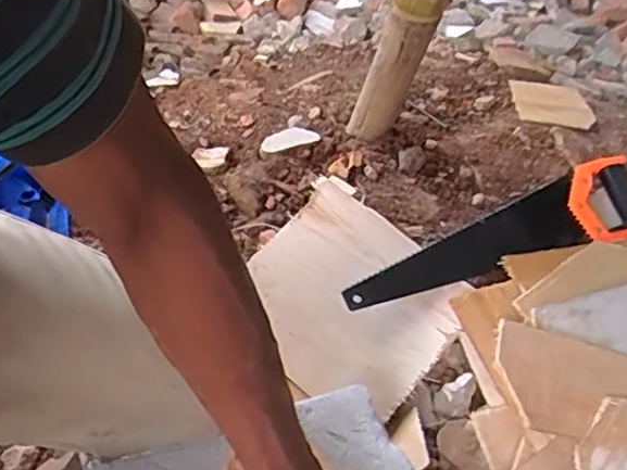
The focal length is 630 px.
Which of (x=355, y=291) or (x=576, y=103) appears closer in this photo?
(x=355, y=291)

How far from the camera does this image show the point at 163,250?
0.309 meters

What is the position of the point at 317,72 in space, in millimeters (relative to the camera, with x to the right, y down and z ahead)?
(7, -309, 1186)

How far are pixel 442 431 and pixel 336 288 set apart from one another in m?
0.182

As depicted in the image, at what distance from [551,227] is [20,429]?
60.4 centimetres

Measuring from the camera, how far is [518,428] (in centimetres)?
60.9

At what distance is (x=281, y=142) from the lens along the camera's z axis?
886 millimetres

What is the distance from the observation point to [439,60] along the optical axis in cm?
119.1

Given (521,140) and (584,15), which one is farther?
(584,15)

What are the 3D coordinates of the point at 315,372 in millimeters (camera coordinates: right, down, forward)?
(2, 149, 676)

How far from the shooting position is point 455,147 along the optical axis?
93.0 centimetres

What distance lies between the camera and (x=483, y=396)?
652mm

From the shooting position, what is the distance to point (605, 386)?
60.3 centimetres

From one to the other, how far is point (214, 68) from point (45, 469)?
81.6 cm

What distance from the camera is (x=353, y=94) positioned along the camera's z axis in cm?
103.9

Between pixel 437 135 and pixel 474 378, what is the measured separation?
1.341 feet

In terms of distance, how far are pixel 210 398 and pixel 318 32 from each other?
3.448ft

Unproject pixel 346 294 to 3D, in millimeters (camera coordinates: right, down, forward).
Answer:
(34, 64, 674)

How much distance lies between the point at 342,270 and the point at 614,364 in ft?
0.922

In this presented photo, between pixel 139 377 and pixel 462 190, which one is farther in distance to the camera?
pixel 462 190

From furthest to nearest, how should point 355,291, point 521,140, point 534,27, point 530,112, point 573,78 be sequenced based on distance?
1. point 534,27
2. point 573,78
3. point 530,112
4. point 521,140
5. point 355,291

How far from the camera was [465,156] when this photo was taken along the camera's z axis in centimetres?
90.3

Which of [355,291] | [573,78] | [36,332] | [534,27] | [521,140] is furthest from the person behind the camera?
[534,27]
